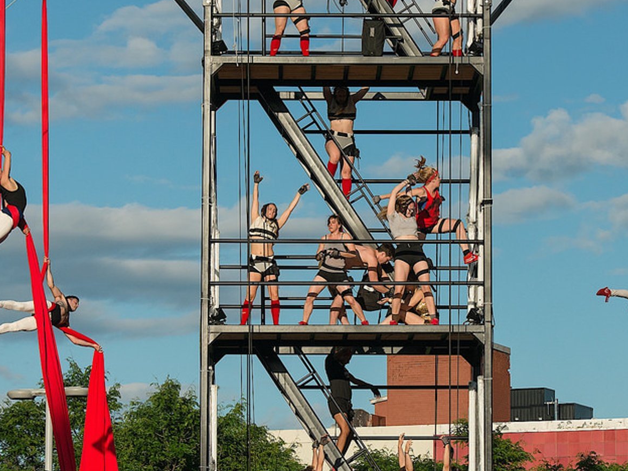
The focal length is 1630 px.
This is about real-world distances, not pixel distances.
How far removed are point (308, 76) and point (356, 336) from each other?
3.63 meters

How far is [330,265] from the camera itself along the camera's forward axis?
22.3m

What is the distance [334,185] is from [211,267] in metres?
2.36

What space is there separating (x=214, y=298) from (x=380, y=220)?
9.65ft

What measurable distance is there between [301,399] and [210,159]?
3585mm

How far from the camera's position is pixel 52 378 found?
18159 millimetres

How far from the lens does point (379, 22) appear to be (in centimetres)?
2217

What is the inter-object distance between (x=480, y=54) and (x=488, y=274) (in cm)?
305

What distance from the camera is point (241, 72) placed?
855 inches

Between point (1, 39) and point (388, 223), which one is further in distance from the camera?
point (388, 223)

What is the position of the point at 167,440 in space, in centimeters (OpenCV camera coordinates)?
(-532, 745, 5954)

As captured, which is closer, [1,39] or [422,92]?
[1,39]

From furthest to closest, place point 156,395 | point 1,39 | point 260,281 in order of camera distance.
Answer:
point 156,395 → point 260,281 → point 1,39

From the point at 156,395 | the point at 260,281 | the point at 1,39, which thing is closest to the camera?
the point at 1,39

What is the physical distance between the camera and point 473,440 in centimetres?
2138

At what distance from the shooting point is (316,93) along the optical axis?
22.8 meters

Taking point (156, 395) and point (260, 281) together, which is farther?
point (156, 395)

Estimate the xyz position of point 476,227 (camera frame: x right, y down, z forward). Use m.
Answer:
(2.19, -0.11, 21.91)

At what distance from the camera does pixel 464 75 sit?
21704 mm

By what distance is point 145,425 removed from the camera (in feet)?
195

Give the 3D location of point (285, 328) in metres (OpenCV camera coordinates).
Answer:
(-0.36, 1.19, 20.95)

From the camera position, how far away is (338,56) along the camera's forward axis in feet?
71.2

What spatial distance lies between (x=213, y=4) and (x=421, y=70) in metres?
2.89
